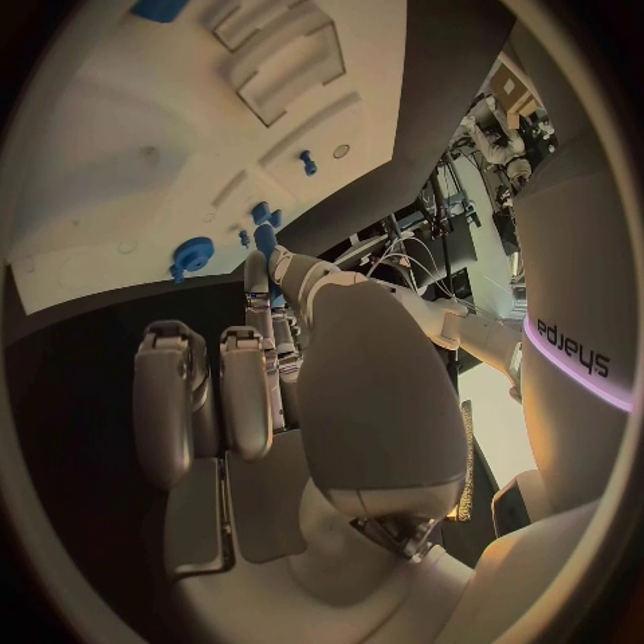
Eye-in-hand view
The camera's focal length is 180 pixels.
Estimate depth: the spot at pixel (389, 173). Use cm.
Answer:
Close to 30.4 cm.
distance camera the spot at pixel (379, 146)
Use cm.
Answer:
About 20.3 cm from the camera.
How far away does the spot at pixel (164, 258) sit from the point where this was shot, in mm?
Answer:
Roughly 188 mm from the viewpoint.
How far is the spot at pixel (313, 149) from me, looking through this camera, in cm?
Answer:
About 16.1 cm.
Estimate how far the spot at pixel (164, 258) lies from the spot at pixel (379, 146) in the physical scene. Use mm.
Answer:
roughly 324 mm
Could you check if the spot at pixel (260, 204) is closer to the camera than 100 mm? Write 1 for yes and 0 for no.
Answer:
0
